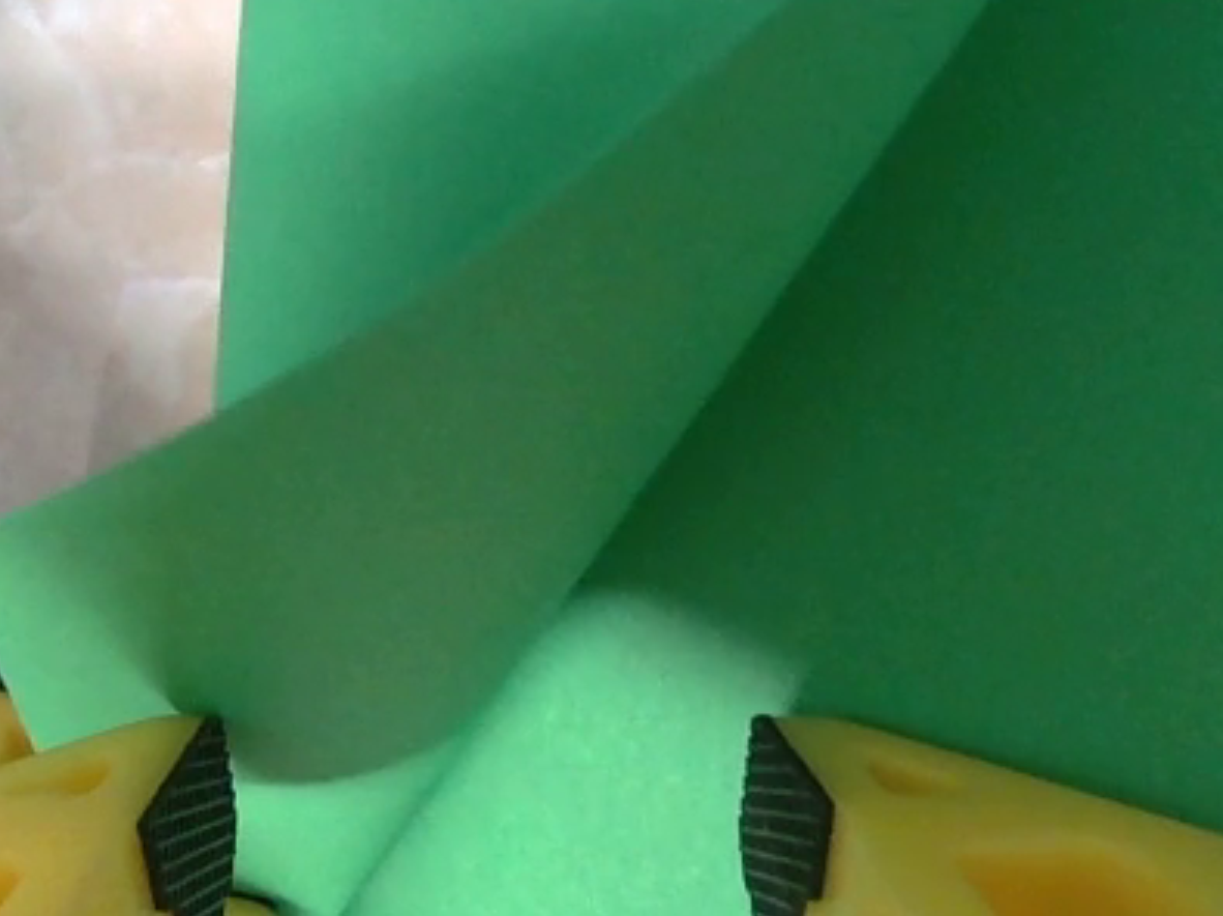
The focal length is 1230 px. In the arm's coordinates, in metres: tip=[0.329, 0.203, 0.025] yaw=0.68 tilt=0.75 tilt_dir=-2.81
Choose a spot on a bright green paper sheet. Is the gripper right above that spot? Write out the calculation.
Bright green paper sheet: at (1066, 479)
Spot straight below the gripper: (601, 703)
Gap right in the picture ≈ 0.035 m
Gap up in the picture ≈ 0.029 m
Picture right, in the arm's axes = (cos(yaw), sin(yaw)) = (cos(0.68), sin(0.68)) = (0.778, 0.629)
Picture up, in the arm's axes = (-sin(yaw), cos(yaw)) = (-0.629, 0.778)
Move = gap right * picture right + gap up * picture up = 0.035 * (0.778, 0.629) + 0.029 * (-0.629, 0.778) = (0.009, 0.045) m
Target = tip + move = (0.329, 0.203) + (0.009, 0.045) = (0.338, 0.248) m
Length of the move = sqrt(0.009^2 + 0.045^2) = 0.046 m
Lined up (within 0.02 m)? 0.046 >= 0.02, so no
